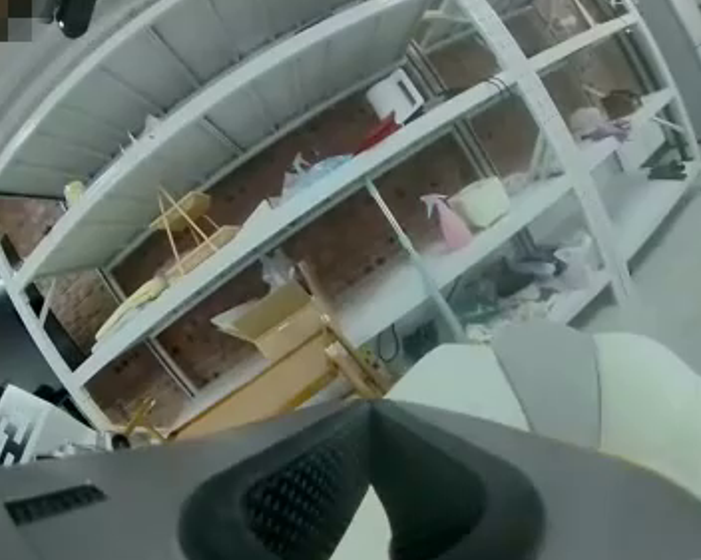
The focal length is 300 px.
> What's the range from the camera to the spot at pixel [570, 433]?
approximately 52.2 centimetres
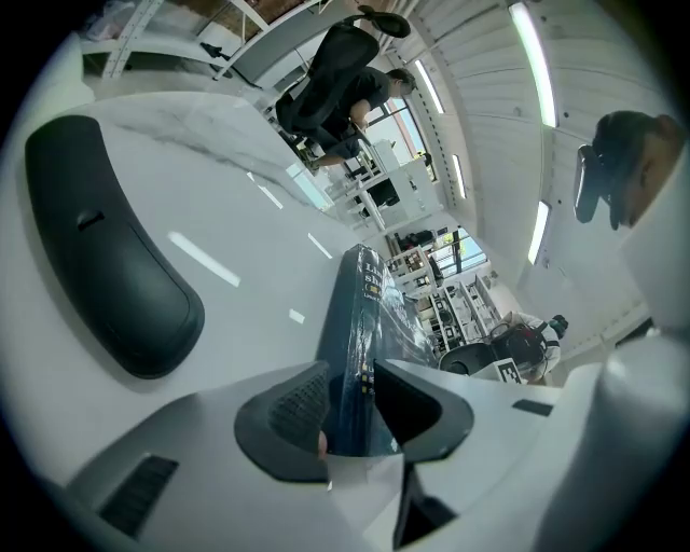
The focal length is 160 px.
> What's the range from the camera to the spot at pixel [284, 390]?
approximately 7.1 centimetres
